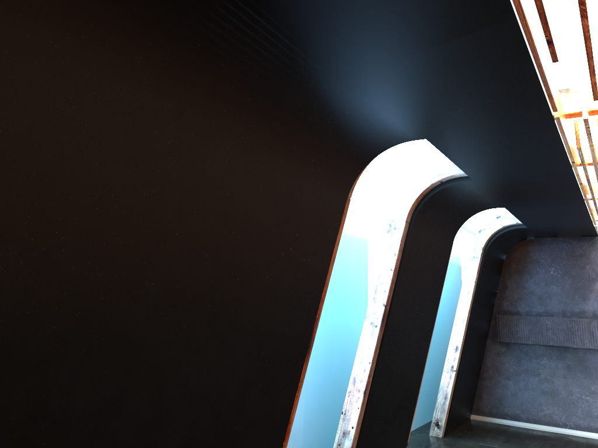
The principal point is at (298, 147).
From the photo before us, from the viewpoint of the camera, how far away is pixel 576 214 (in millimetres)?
6542

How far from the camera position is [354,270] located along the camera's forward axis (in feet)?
22.1

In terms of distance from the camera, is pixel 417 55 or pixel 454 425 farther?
pixel 454 425

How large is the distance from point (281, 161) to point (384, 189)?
4924mm

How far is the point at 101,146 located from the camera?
2.19 metres

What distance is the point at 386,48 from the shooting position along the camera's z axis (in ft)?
8.28

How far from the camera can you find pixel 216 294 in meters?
2.94

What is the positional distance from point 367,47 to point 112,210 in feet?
4.67

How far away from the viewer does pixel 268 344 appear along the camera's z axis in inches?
135

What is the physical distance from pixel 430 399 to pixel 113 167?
8.20m

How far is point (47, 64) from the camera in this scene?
1951 mm

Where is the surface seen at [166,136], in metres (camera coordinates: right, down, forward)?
(-0.64, -0.05, 2.48)

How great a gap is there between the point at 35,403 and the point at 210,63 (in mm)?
1647

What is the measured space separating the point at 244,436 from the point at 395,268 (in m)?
2.30

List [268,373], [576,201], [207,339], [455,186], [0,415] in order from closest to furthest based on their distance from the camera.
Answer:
[0,415], [207,339], [268,373], [455,186], [576,201]

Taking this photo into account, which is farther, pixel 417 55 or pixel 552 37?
pixel 417 55

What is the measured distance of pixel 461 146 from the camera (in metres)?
3.98

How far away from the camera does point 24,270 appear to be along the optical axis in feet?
6.54

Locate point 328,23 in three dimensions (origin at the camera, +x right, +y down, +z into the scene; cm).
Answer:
(13, -56, 232)

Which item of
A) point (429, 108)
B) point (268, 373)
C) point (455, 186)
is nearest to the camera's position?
point (429, 108)

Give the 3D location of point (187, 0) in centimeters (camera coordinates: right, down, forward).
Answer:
(-47, -61, 213)

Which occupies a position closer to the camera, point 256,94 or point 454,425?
point 256,94

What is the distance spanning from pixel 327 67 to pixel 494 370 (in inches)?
318
